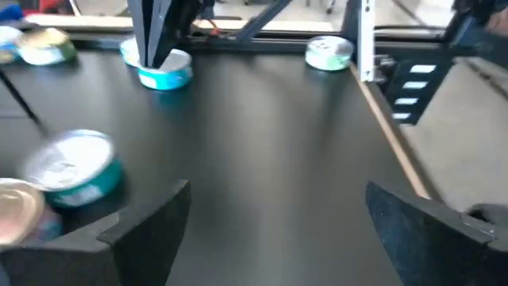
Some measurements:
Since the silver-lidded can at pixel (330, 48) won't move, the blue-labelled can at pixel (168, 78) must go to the right in the image to meet it.
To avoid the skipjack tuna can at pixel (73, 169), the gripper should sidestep right.
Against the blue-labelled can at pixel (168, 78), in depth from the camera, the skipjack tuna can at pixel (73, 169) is closer.
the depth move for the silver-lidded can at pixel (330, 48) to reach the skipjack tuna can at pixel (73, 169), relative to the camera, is closer
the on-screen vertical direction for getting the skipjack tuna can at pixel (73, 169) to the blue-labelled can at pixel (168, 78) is up
